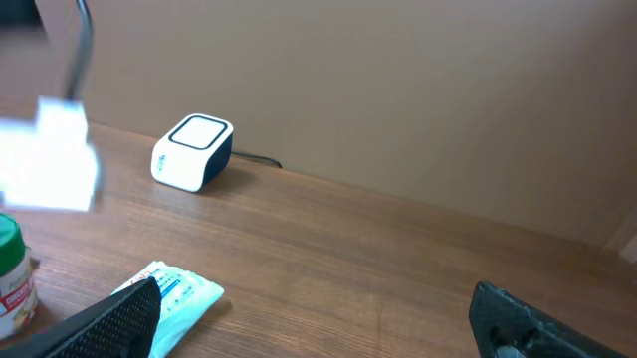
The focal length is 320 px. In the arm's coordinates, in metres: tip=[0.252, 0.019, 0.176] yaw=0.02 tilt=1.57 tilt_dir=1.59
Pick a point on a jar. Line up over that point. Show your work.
Jar: pixel (18, 296)
Where the gripper would land: below the image
Error right in the image ≈ -0.196 m
Error up in the image ≈ 0.108 m
Image right, in the arm's axes = (cos(yaw), sin(yaw)) = (cos(0.02), sin(0.02)) = (1.000, 0.020)
Image up, in the arm's axes = (-sin(yaw), cos(yaw)) = (-0.020, 1.000)
Move = error right × image right + error up × image up = -0.196 × (1.000, 0.020) + 0.108 × (-0.020, 1.000) = (-0.198, 0.104) m
Target = tip + move = (0.252, 0.019) + (-0.198, 0.104) = (0.054, 0.123) m
Length of the move = √((-0.198)² + 0.104²) = 0.224 m
Already lined up (within 0.02 m)? 0.224 ≥ 0.02, so no
